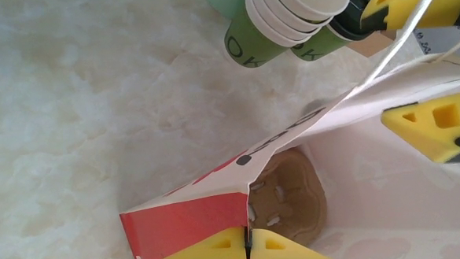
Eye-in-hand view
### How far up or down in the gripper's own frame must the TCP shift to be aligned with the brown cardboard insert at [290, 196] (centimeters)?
16.1 centimeters down.

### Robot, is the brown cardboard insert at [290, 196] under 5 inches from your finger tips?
No.

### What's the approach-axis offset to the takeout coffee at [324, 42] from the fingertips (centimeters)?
33.8 centimeters.

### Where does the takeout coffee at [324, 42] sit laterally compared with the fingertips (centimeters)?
9.7 centimeters to the right.

